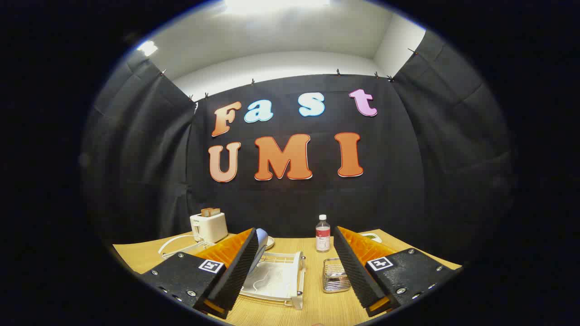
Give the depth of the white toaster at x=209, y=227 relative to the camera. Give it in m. 0.539 metres
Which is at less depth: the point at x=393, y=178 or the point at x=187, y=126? the point at x=393, y=178
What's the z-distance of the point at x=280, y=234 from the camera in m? 0.805 metres
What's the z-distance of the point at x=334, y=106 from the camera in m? 0.886 metres
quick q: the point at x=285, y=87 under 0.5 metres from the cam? nope
